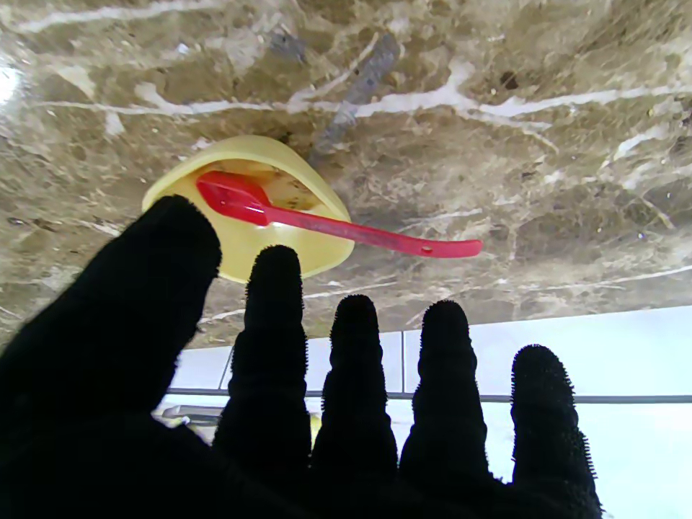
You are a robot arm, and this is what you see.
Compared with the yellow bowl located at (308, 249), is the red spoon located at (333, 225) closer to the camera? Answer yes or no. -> Yes
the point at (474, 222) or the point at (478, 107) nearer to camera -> The point at (478, 107)
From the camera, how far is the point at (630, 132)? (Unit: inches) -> 7.8 inches
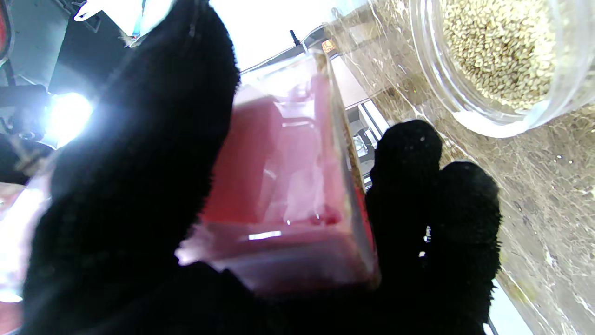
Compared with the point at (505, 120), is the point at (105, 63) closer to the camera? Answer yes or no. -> No
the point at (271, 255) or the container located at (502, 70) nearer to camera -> The point at (271, 255)
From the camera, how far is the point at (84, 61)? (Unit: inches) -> 105.8 inches
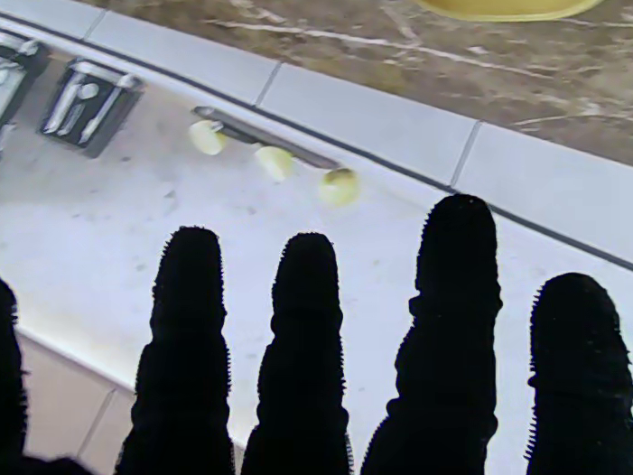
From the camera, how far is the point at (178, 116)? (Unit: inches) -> 22.7 inches
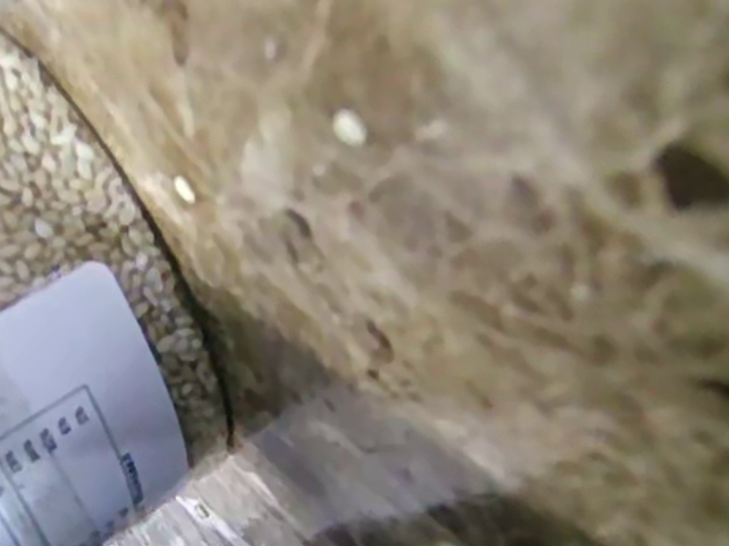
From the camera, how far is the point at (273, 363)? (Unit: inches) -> 3.9 inches
